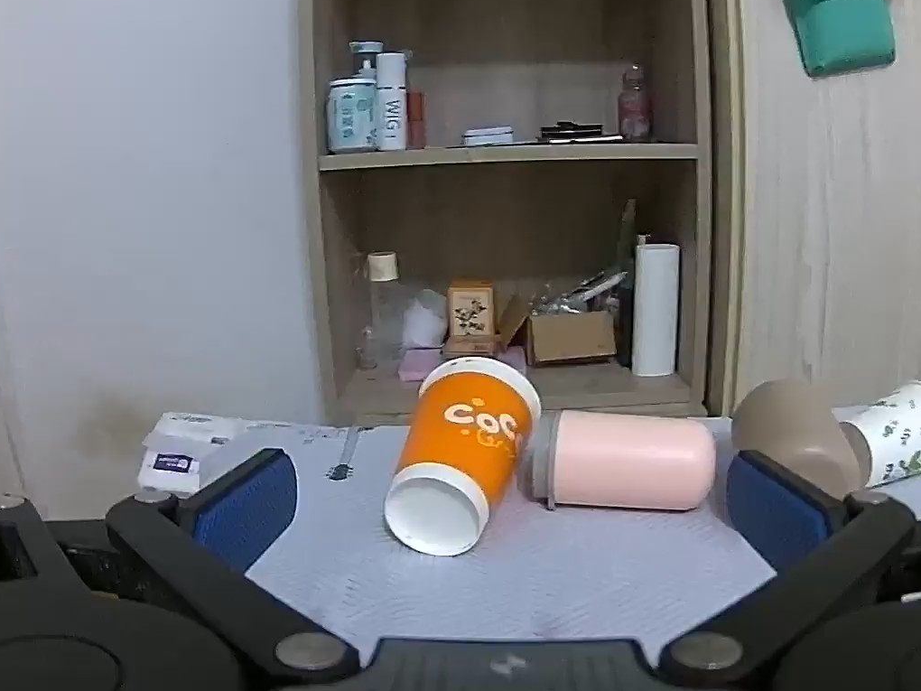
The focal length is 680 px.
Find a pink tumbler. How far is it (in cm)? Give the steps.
Pixel: (588, 460)
Edge pixels: (530, 459), (715, 462)
Apparent size = sqrt((715 - 530)^2 + (462 - 459)^2) = 185 px
True size ≈ 11.8 cm
Depth = focal length * true size / apparent size = 680 * 11.8 / 185 = 43.4 cm
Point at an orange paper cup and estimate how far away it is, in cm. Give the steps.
Pixel: (473, 419)
Edge pixels: (408, 433), (510, 480)
Apparent size = sqrt((510 - 408)^2 + (480 - 433)^2) = 112 px
True size ≈ 7.0 cm
Depth = focal length * true size / apparent size = 680 * 7.0 / 112 = 42.5 cm
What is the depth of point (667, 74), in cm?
87.5
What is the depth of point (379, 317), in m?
0.972
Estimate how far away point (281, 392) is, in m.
1.201
